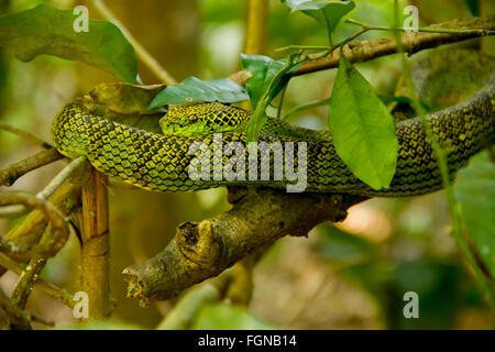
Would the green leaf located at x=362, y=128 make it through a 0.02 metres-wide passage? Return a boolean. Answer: false
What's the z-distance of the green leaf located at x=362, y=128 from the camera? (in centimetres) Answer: Close to 42.0 centimetres.
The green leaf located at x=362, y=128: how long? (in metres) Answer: 0.072 metres or so.
